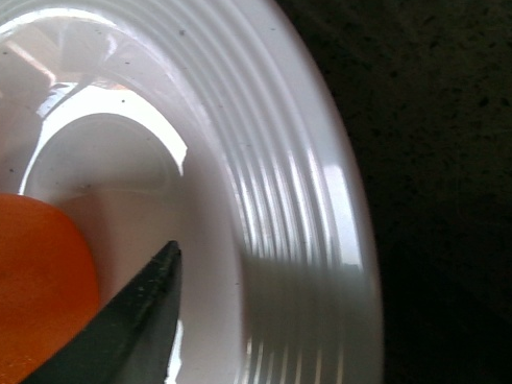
<question>Depth of the orange from the viewer? Roughly is fine.</question>
<answer>around 11 cm</answer>
<question>how far is the plate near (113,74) off the gripper centerline, left or right? Roughly is fine.</question>
<answer>5 cm left</answer>
<question>Depth to the plate, please. Roughly is fine.</question>
<answer>around 13 cm</answer>
<question>Determine the lateral and vertical displacement of the end effector required to align it with the orange in the end effector's frame. Roughly is fine.</question>
<answer>7 cm left, then 2 cm down</answer>
